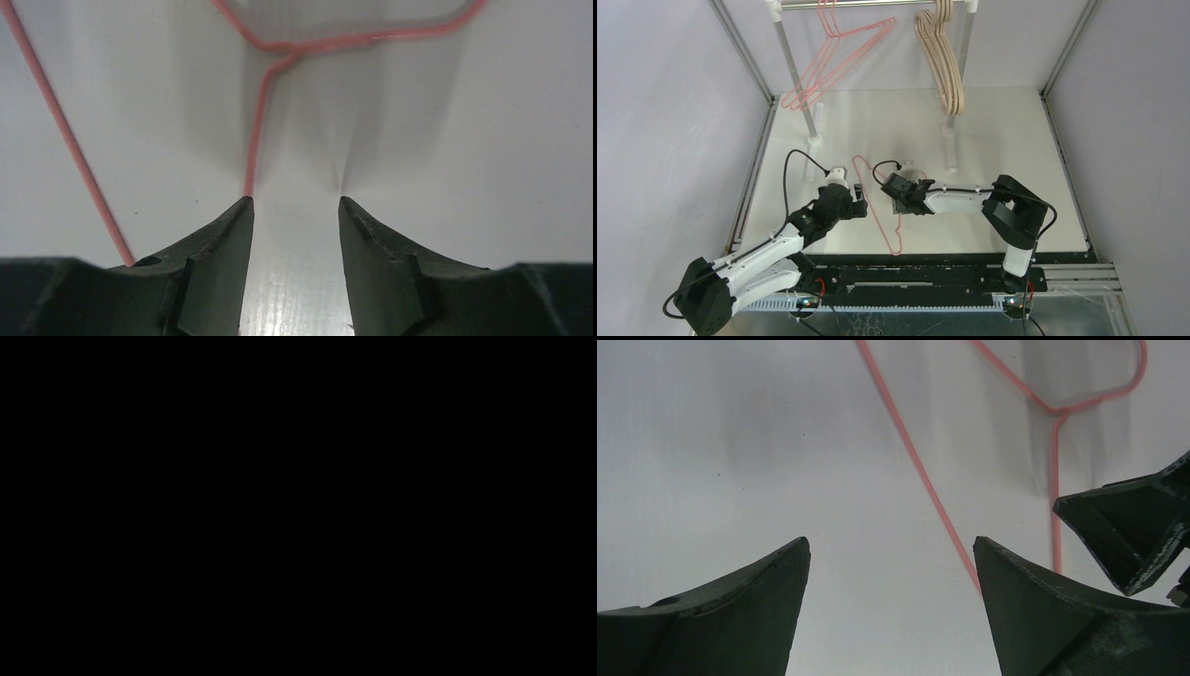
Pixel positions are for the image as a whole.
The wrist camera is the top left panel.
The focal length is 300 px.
Prompt: Tell me how far into the scene the surface at (283,95) sits, measured from the camera.
Response: The surface at (283,95) lies at roughly 14.9 cm from the camera.

Prompt: Depth of the surface at (548,238) from the viewer?
Response: In camera coordinates, the surface at (548,238) has a depth of 16.0 cm.

Prompt: What's the length of the vector from the surface at (27,123) to the surface at (329,62)?
Response: Measured point to point, the surface at (27,123) and the surface at (329,62) are 16.6 cm apart.

